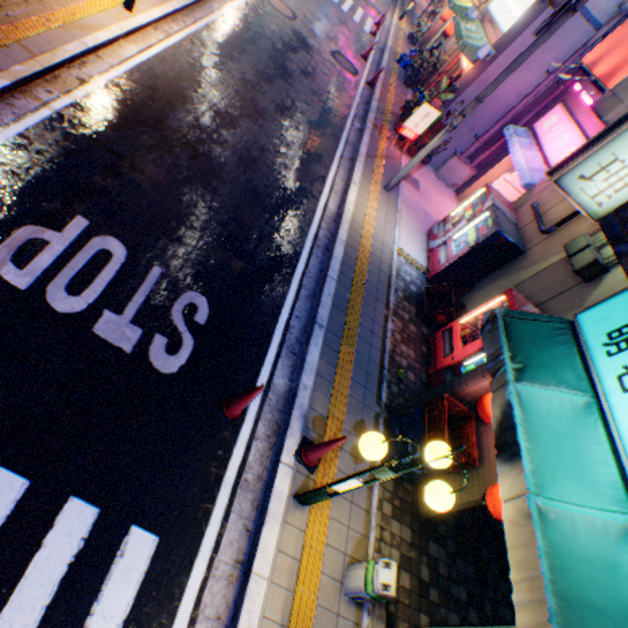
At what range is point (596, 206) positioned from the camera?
860 centimetres

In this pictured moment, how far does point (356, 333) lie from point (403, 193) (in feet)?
22.5

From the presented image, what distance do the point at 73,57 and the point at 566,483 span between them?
979 cm

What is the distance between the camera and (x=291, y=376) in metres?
7.08

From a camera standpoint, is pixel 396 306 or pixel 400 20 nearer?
pixel 396 306

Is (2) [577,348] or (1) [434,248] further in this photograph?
(1) [434,248]

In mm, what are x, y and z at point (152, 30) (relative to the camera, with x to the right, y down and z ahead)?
(-3901, -6840, 9937)

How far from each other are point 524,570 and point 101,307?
541cm

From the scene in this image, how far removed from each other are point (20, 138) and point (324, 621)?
308 inches

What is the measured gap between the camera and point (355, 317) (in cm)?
866

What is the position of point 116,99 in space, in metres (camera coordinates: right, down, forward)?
(-3.82, -4.15, 7.90)

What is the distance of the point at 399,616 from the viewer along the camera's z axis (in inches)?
232

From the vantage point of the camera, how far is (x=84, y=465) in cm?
453

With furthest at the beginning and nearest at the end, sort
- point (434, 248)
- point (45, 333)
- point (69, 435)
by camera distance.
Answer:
point (434, 248) → point (45, 333) → point (69, 435)

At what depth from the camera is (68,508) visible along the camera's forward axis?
4.24m

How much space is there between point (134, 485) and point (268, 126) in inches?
367

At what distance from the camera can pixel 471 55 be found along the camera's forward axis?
15.2 meters

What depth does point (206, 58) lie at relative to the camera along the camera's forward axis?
35.7 ft

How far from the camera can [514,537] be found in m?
4.08

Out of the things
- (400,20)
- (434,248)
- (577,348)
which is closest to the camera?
(577,348)

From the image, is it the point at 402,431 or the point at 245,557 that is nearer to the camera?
the point at 245,557

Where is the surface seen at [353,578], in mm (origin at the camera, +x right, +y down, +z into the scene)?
(465, 3281, 5481)

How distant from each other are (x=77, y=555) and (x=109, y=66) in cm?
867
